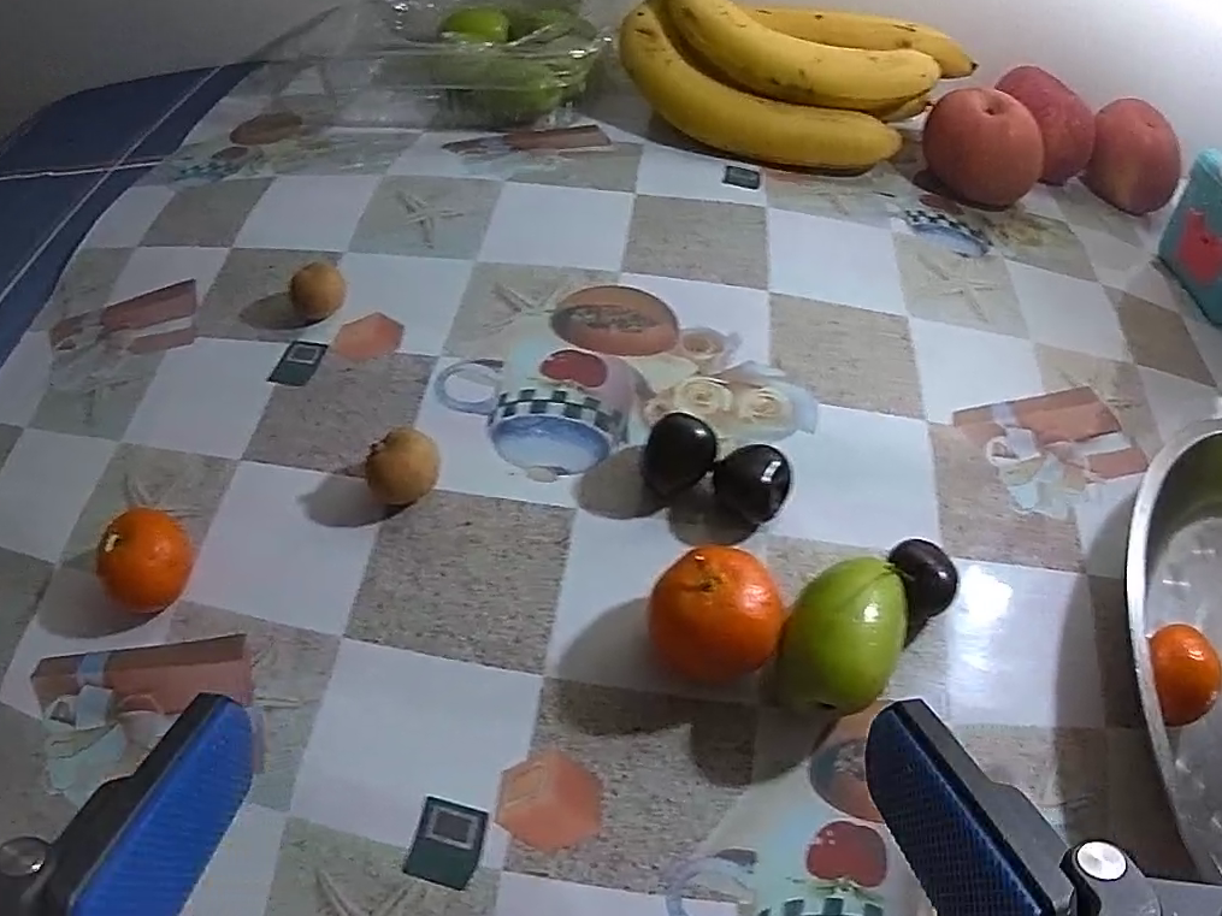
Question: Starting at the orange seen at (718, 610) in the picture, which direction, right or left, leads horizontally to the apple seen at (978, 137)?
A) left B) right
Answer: B

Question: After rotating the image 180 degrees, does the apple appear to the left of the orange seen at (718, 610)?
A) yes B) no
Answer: A

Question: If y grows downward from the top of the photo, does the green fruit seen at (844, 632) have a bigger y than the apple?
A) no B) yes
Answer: B

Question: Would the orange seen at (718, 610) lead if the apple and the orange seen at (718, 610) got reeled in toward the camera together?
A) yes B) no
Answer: A

